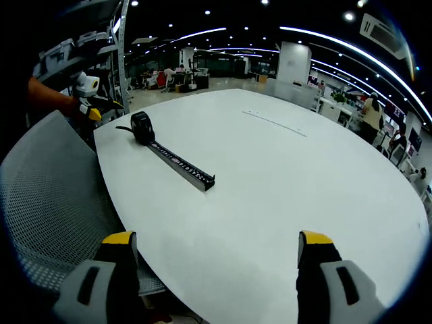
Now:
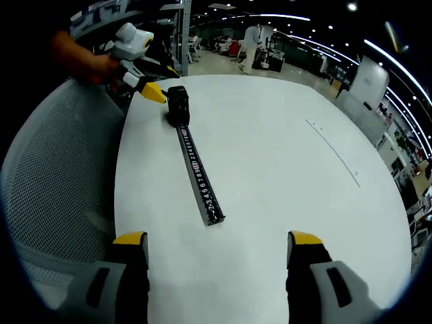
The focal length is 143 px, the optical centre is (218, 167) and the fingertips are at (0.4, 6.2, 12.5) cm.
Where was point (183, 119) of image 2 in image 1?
[150, 137]
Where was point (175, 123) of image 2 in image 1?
[144, 141]
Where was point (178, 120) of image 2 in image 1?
[146, 138]
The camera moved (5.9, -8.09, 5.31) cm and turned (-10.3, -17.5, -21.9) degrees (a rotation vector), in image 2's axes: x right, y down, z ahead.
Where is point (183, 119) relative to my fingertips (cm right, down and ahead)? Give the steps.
Same point in image 1: (150, 137)
Lens distortion: too large to triangulate
Estimated depth ≈ 30.7 cm
Right of the camera ≈ -7.9 cm
Down from the camera ≈ -10.9 cm
From the fingertips = (right, down, depth) − fingertips = (-7.9, -10.9, 30.7) − (0.4, 6.2, 12.5) = (-8.3, -17.1, 18.2) cm
Between the fingers? no
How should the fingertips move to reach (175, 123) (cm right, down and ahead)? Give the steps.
Same point in image 1: (144, 141)
Lens distortion: too large to triangulate
Estimated depth ≈ 31.0 cm
Right of the camera ≈ -9.9 cm
Down from the camera ≈ -10.2 cm
From the fingertips = (right, down, depth) − fingertips = (-9.9, -10.2, 31.0) − (0.4, 6.2, 12.5) = (-10.3, -16.4, 18.5) cm
Between the fingers? no
